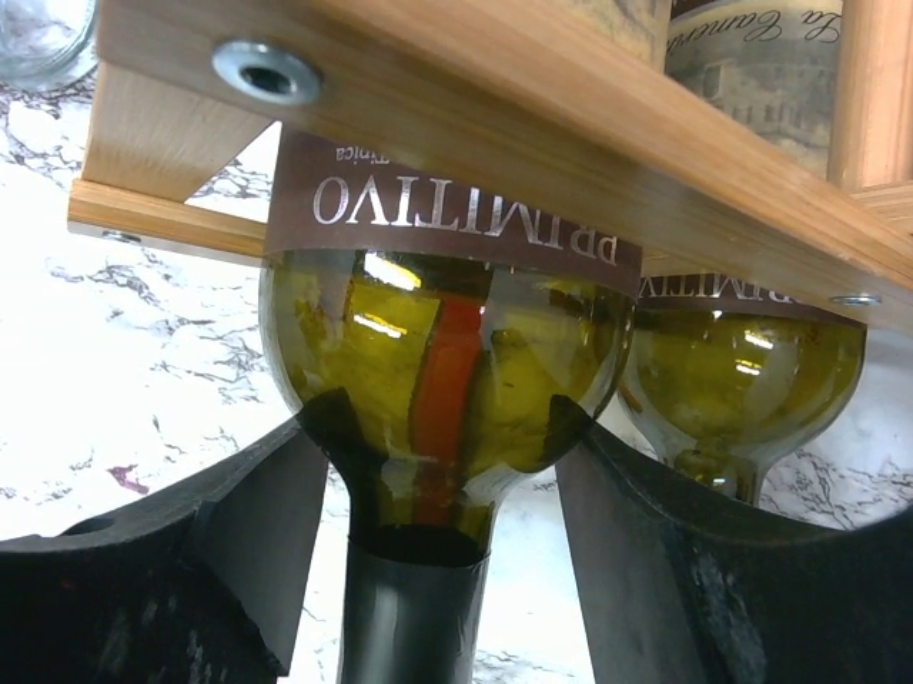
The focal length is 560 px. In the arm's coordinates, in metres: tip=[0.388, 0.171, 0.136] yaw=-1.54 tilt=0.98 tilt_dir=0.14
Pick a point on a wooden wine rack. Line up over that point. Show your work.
Wooden wine rack: pixel (505, 96)
Going straight down, the gripper lands at: (439, 419)
Gap right in the picture ≈ 0.028 m
Gap up in the picture ≈ 0.027 m
Picture right, in the arm's axes = (cos(yaw), sin(yaw)) = (cos(-1.54), sin(-1.54)) = (0.031, -1.000)
Picture up, in the arm's axes = (-sin(yaw), cos(yaw)) = (1.000, 0.031)
Move = gap right · picture right + gap up · picture up = 0.028 · (0.031, -1.000) + 0.027 · (1.000, 0.031) = (0.028, -0.027) m
Target = tip + move = (0.388, 0.171) + (0.028, -0.027) = (0.416, 0.144) m
Length of the move = √(0.028² + (-0.027)²) = 0.039 m
Lined up before moving (within 0.02 m)? 0.039 ≥ 0.02, so no
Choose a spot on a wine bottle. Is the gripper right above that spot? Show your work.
Wine bottle: pixel (438, 312)
Going straight down, the gripper lands at: (439, 419)
Gap right in the picture ≈ 0.014 m
Gap up in the picture ≈ 0.019 m
Picture right, in the arm's axes = (cos(yaw), sin(yaw)) = (cos(-1.54), sin(-1.54)) = (0.031, -1.000)
Picture up, in the arm's axes = (-sin(yaw), cos(yaw)) = (1.000, 0.031)
Move = gap right · picture right + gap up · picture up = 0.014 · (0.031, -1.000) + 0.019 · (1.000, 0.031) = (0.019, -0.013) m
Target = tip + move = (0.388, 0.171) + (0.019, -0.013) = (0.407, 0.158) m
Length of the move = √(0.019² + (-0.013)²) = 0.023 m
Lined up (within 0.02 m)? 0.023 ≥ 0.02, so no
